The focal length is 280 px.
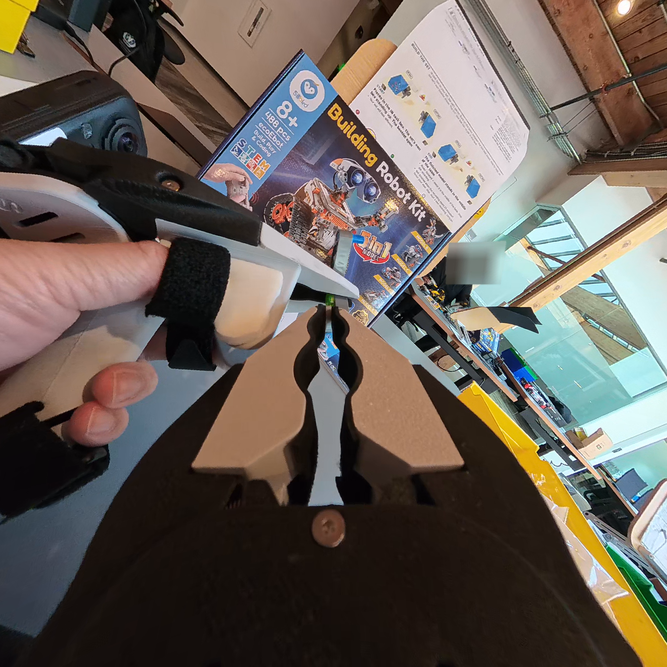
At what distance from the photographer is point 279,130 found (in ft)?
1.199

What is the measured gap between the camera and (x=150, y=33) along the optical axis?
5.987 feet

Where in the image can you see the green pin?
[329, 300]

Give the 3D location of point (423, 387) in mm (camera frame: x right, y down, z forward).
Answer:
(28, 17, 86)

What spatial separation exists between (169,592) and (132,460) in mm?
144

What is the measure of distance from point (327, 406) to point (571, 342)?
5.643 meters

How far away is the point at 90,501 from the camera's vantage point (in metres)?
0.132

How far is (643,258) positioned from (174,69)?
6670mm

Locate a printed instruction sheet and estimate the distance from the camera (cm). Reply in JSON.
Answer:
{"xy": [451, 108], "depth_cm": 46.8}

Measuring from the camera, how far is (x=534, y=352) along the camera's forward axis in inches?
181.98

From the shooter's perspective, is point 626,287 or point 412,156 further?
point 626,287

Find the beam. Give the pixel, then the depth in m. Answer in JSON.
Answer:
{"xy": [341, 254], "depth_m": 0.158}

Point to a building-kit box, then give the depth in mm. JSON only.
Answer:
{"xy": [324, 187], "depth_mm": 392}

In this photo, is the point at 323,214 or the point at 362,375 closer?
the point at 362,375

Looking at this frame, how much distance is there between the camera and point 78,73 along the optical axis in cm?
13.9

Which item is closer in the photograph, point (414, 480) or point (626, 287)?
point (414, 480)

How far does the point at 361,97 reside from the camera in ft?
1.457

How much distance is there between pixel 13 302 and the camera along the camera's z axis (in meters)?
0.075

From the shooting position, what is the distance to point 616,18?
2.681 metres

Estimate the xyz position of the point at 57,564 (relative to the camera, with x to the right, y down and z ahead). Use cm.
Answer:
(-11.3, 9.4, 11.4)

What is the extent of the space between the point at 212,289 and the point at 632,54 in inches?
192.27
